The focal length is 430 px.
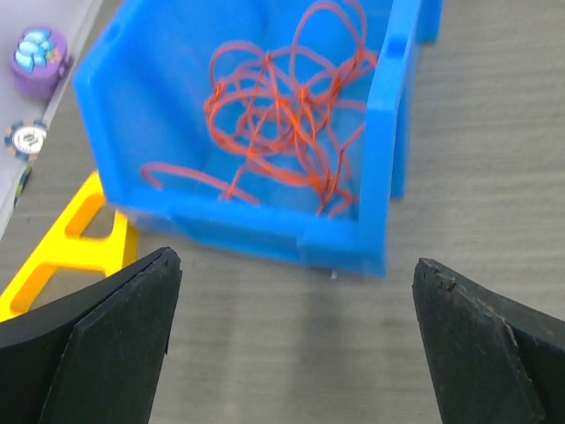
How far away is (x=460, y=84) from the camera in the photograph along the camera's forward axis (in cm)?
29.1

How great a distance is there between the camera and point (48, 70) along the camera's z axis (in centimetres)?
40.5

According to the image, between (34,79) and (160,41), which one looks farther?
(34,79)

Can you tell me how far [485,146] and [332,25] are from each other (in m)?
0.16

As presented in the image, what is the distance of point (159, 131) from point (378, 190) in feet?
0.46

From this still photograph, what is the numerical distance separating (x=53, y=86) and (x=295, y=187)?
0.28 m

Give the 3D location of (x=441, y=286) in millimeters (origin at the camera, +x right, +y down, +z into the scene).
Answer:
(45, 21, 118)

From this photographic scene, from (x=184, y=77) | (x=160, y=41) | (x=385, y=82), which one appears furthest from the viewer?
(x=184, y=77)

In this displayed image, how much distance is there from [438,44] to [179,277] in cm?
26.4

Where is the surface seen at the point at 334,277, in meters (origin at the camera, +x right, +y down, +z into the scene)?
(0.030, 0.038, 0.246)

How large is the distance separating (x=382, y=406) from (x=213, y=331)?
101 millimetres

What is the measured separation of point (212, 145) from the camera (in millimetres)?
302

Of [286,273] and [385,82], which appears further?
[286,273]

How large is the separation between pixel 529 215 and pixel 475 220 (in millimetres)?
29

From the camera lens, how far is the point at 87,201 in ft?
0.98

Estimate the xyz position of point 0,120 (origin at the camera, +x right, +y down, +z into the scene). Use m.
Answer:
(-0.257, -0.083, 0.402)

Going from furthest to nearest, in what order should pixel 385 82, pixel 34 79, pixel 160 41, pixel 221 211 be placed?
pixel 34 79
pixel 160 41
pixel 221 211
pixel 385 82

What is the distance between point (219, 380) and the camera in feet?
0.77

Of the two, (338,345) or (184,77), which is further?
(184,77)

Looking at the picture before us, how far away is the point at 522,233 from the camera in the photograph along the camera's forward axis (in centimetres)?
23.1

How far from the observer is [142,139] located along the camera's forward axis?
0.24m

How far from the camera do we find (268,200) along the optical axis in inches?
10.96

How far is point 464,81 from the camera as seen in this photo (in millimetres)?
291
